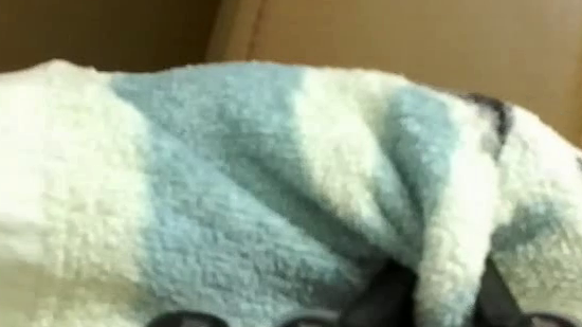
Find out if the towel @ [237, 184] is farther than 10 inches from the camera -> no
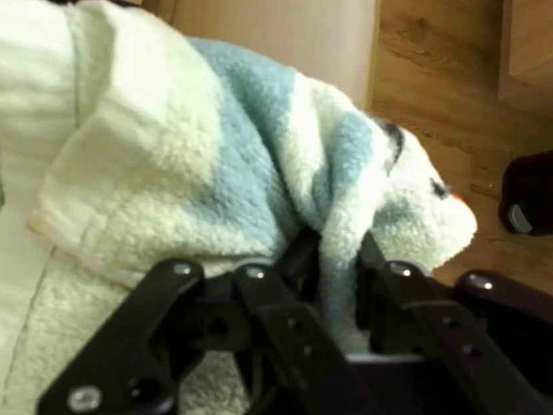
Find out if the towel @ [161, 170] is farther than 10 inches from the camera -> no
